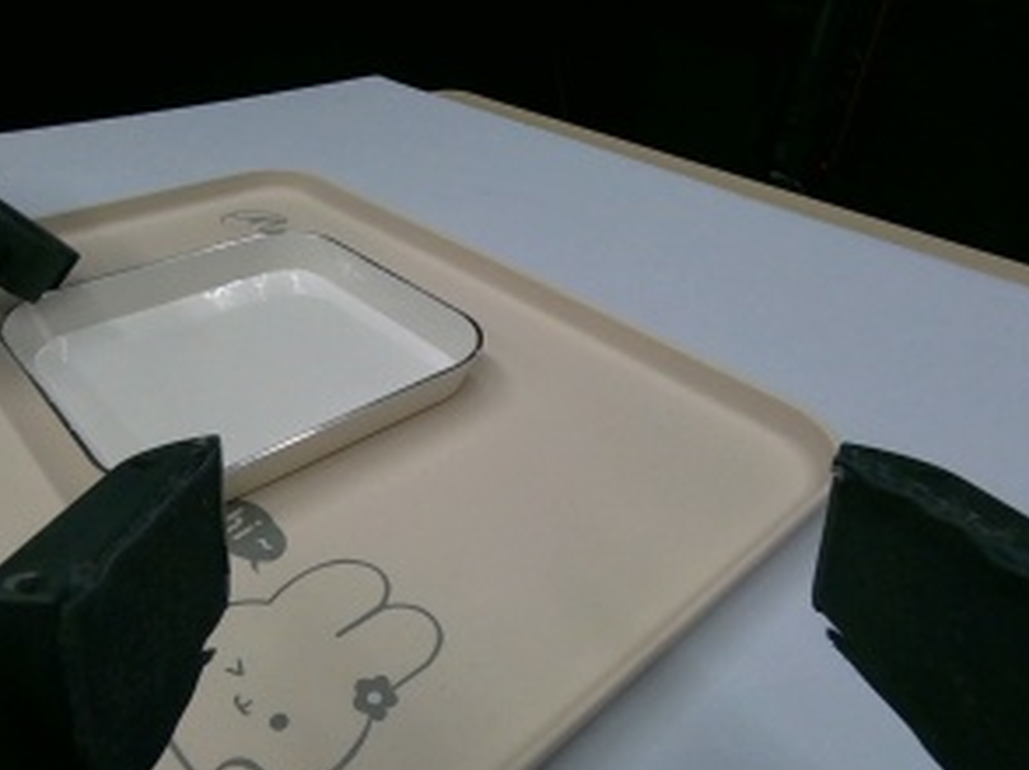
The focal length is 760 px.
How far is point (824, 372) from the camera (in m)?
0.326
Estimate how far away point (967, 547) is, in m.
0.072
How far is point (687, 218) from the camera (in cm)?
45.7
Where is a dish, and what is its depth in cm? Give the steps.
Pixel: (232, 351)
Opposite edges: (66, 418), (444, 304)
Size in pixels = √((444 - 66)² + (418 - 304)²) = 395 px
True size ≈ 15.7 cm
Distance from the camera = focal length · true size / size in pixels = 760 · 15.7 / 395 = 30.2 cm
